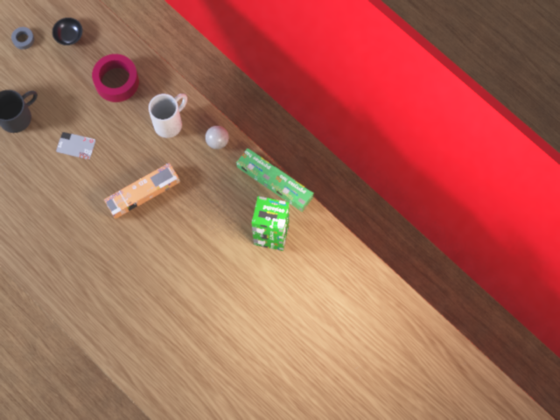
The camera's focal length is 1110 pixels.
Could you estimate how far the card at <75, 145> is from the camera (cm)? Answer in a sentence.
The card at <75, 145> sits about 274 cm away.
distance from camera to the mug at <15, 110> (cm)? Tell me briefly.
Approximately 277 cm.
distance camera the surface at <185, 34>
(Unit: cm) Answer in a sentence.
I'd estimate 353 cm.
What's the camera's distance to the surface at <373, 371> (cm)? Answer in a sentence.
The depth is 258 cm.
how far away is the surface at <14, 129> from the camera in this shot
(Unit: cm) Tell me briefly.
Roughly 273 cm.
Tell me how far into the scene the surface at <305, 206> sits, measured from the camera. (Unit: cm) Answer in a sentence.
It's about 269 cm away.
